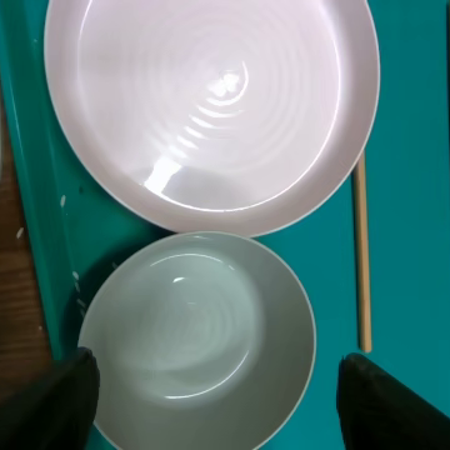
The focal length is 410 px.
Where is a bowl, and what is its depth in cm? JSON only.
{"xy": [198, 333], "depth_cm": 24.4}
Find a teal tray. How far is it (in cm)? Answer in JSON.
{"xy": [89, 233], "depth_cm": 22.6}
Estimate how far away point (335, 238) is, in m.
0.270
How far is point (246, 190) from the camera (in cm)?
24.5
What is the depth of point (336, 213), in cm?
26.8
